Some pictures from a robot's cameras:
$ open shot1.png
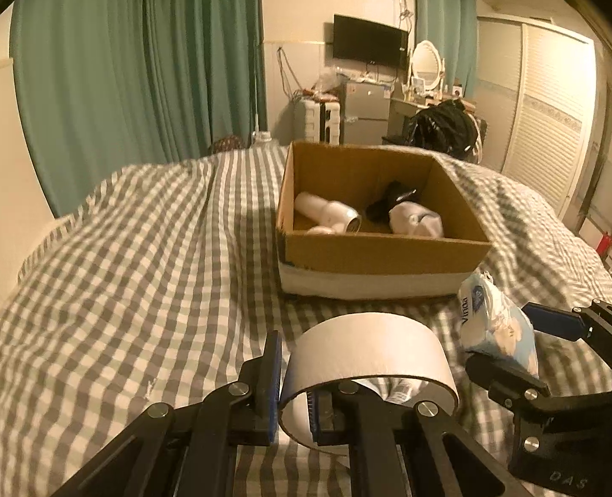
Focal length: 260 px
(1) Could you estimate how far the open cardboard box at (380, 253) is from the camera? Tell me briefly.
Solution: Roughly 22.3 centimeters from the viewpoint.
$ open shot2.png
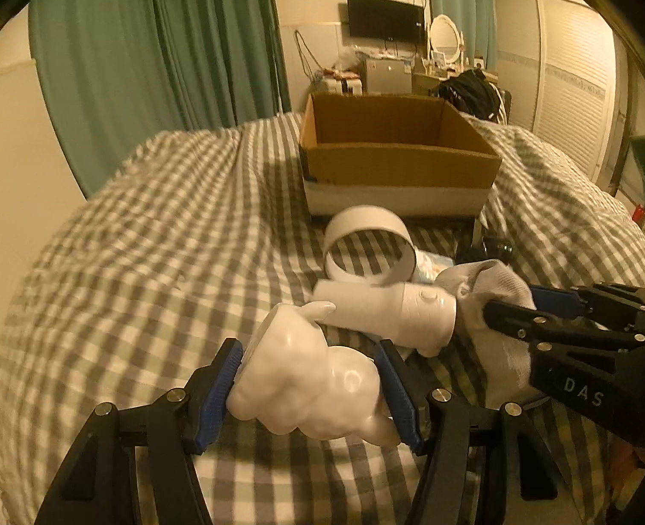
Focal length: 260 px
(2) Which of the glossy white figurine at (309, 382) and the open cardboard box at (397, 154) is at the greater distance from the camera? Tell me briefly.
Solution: The open cardboard box is further away.
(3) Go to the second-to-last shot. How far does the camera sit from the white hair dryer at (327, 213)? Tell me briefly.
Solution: 33.8 centimeters from the camera.
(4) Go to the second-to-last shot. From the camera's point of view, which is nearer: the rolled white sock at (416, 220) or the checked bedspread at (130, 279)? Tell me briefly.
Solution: The checked bedspread is nearer the lens.
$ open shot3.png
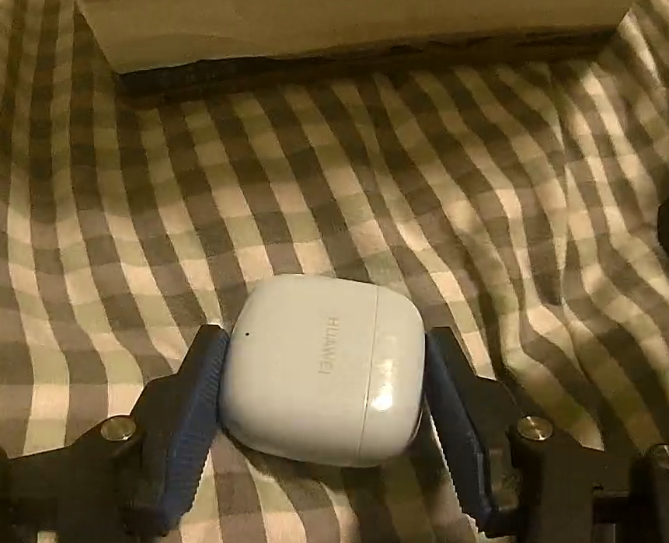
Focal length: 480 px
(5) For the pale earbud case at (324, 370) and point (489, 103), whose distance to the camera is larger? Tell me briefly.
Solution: Farther: point (489, 103)
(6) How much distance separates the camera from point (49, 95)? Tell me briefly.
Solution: 16.1 centimeters.
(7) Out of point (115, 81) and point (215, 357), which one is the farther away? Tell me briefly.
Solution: Point (115, 81), by depth.
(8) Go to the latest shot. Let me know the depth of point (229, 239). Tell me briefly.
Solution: About 14.5 centimeters from the camera.
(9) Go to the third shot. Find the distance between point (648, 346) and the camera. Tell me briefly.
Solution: Estimated at 12.6 centimeters.
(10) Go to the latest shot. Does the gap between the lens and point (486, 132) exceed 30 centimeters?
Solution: No.
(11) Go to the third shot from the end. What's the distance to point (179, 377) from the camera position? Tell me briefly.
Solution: It's 15.5 centimeters away.
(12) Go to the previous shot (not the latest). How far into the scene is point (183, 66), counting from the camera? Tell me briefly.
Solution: It's 146.8 centimeters away.
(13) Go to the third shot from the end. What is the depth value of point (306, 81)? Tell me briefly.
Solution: Roughly 188.0 centimeters.
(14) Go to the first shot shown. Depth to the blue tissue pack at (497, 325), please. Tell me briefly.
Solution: Depth: 10.1 centimeters.
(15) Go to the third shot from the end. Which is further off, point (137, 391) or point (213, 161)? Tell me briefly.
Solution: Point (213, 161), by depth.
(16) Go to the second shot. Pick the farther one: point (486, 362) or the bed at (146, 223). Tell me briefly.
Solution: The bed at (146, 223) is the farther one.
